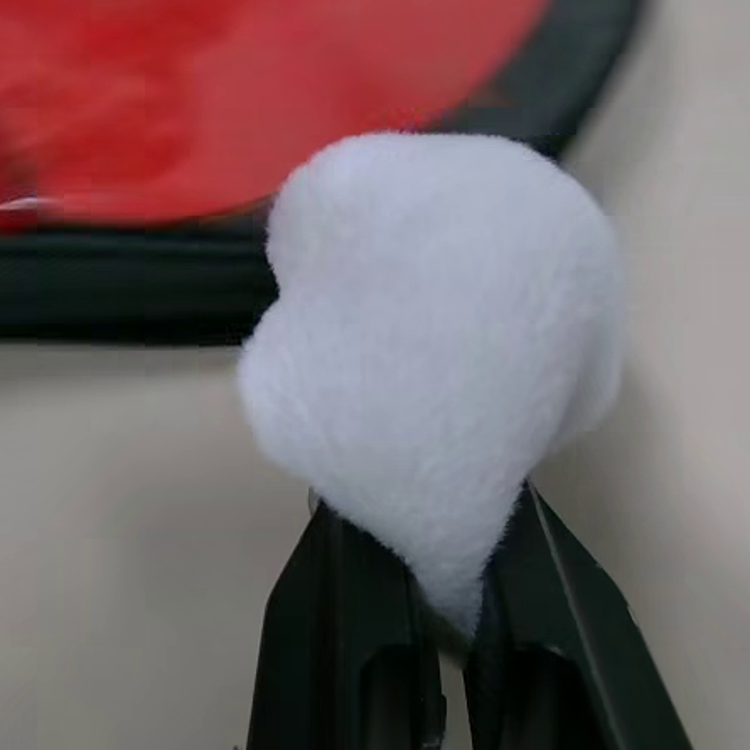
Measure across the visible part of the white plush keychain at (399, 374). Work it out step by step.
Real size ≈ 4.3 cm
Edge pixels: (324, 500), (534, 152)
Size in pixels = √((534 - 324)² + (500 - 152)²) = 406 px
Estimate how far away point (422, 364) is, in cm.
6.2
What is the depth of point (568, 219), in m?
0.066
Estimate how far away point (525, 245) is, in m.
0.064
